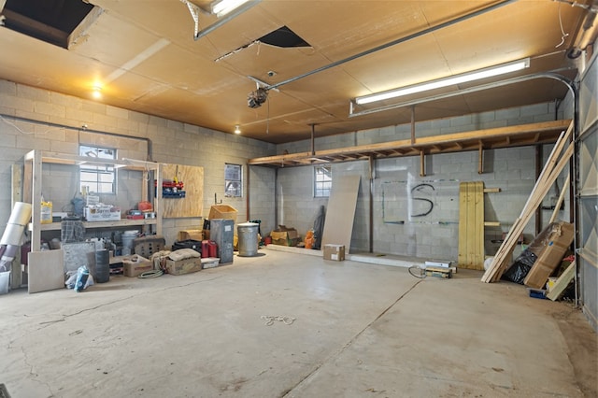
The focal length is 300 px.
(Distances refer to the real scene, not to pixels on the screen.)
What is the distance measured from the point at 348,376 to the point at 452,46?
357cm

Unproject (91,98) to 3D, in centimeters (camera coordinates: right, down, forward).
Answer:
(-364, -176, 521)

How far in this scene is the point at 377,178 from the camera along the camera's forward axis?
7293mm

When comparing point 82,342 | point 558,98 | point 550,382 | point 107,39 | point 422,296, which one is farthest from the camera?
point 558,98

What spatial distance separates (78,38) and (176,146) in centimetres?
333

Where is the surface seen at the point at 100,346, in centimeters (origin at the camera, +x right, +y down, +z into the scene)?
(-172, 127, 257)

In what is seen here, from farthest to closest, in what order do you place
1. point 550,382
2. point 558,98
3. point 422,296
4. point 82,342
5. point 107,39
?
point 558,98 > point 422,296 > point 107,39 > point 82,342 > point 550,382

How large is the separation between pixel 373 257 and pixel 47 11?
20.7 ft

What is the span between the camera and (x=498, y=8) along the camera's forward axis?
2.73m

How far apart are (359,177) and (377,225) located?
4.22 feet

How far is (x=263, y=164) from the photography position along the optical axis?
8.55 meters

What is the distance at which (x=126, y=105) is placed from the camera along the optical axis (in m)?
5.53

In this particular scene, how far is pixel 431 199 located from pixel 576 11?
4.15 m

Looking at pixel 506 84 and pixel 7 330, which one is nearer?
pixel 7 330

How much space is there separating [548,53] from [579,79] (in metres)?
0.47

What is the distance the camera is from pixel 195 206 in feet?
22.4

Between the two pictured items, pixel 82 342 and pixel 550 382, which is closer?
pixel 550 382

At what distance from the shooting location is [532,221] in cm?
541

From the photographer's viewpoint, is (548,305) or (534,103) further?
(534,103)

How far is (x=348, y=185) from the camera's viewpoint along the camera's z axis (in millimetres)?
7598

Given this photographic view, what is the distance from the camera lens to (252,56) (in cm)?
367

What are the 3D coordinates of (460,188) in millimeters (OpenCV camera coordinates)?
(3299, -220, 6090)

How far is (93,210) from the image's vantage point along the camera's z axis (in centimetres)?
487
